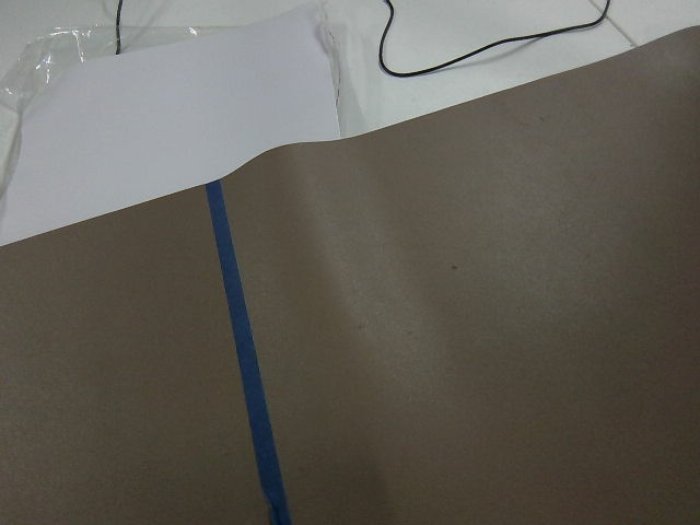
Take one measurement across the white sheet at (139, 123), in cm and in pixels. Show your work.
Physical size ≈ 32.7 cm
Edge pixels: (18, 161), (329, 66)
Size in the image = √((329 − 18)² + (161 − 66)²) = 325 px
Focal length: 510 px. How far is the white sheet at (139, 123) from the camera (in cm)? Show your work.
Distance from the camera = focal length × physical size / size in the image = 510 × 32.7 / 325 = 51.3 cm
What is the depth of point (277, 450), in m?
0.242
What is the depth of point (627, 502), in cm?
21.3
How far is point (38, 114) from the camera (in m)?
0.545
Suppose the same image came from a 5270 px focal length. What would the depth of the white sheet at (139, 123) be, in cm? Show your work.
Distance from the camera = focal length × physical size / size in the image = 5270 × 32.7 / 325 = 530.2 cm
